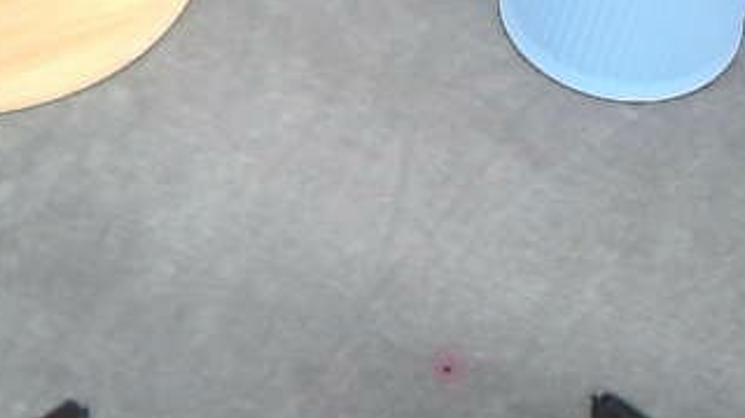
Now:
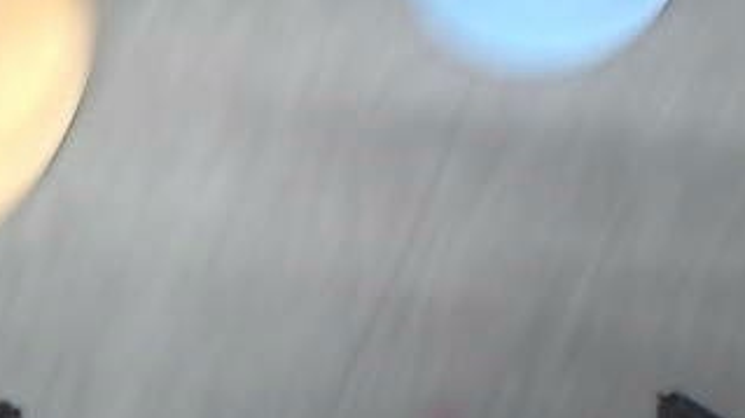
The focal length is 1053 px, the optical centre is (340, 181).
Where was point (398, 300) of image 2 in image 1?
[426, 255]
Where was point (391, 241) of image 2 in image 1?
[430, 206]
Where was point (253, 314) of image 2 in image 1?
[292, 233]
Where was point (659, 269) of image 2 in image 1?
[662, 290]
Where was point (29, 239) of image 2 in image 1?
[100, 118]
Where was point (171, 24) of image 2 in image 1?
out of view
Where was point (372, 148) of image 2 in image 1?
[431, 126]
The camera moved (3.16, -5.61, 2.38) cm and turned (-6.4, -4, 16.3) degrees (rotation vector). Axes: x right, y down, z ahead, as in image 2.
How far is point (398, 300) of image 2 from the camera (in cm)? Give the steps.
Same point in image 1: (426, 255)
Lens distortion: small
With the camera's turn undone = (426, 255) rotated by (6.4, 4, -16.3) degrees = (500, 101)
Parallax in y = 101 − 300 = -199 px
Pixels from centre = 101 − 181 = -80 px
Depth = (focal length × move down − pixels from centre × move ahead) / parallax = (1053 × (-5.61) − (-80) × 2.38) / (-199) = (-5907.33 − (-190.4)) / (-199) = -5716.93 / (-199) = 28.7 cm
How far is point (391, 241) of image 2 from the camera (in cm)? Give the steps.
Same point in image 1: (430, 206)
Lens distortion: small
With the camera's turn undone = (430, 206) rotated by (6.4, 4, -16.3) degrees = (491, 52)
Parallax in y = 52 − 241 = -189 px
Pixels from centre = 52 − 181 = -129 px
Depth = (focal length × move down − pixels from centre × move ahead) / parallax = (1053 × (-5.61) − (-129) × 2.38) / (-189) = (-5907.33 − (-307.02)) / (-189) = -5600.31 / (-189) = 29.6 cm
